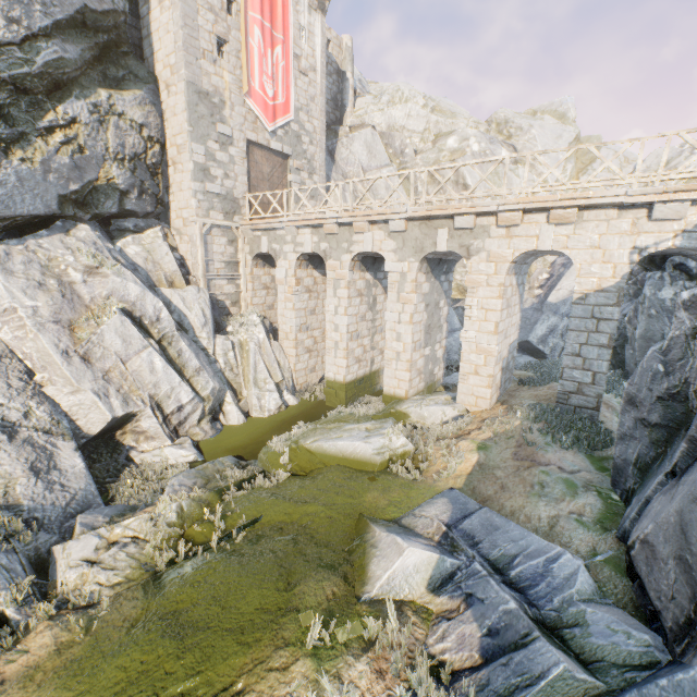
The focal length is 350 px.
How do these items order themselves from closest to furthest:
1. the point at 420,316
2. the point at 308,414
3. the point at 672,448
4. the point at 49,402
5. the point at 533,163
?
the point at 672,448, the point at 49,402, the point at 420,316, the point at 308,414, the point at 533,163

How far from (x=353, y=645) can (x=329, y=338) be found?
11581 millimetres

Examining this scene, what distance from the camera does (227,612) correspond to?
5.40 m

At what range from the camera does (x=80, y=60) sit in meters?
12.3

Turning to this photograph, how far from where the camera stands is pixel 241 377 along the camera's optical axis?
15531 millimetres

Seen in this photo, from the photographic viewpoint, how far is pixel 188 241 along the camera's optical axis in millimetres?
15969

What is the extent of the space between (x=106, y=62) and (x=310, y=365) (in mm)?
14971

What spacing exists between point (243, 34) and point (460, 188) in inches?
676

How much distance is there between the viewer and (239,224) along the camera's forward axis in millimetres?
17062

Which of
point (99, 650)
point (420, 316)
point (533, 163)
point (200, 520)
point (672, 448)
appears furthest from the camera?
point (533, 163)

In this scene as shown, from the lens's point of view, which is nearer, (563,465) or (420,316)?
(563,465)

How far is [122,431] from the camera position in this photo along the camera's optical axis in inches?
450

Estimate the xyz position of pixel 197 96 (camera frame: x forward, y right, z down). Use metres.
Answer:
(14.73, -6.37, -10.65)

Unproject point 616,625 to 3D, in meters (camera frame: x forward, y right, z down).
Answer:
(4.80, 3.70, 3.82)

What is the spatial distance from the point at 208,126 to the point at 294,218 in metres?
5.65

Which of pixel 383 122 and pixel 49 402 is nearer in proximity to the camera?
pixel 49 402

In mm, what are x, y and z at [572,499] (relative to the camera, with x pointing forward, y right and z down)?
(7195, 4621, 3114)

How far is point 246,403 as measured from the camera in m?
15.2

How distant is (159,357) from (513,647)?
39.3 ft

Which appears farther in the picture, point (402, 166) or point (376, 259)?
point (402, 166)

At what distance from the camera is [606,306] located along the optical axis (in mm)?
9531

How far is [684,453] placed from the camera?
5211 mm

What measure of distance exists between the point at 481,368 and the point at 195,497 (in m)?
9.31
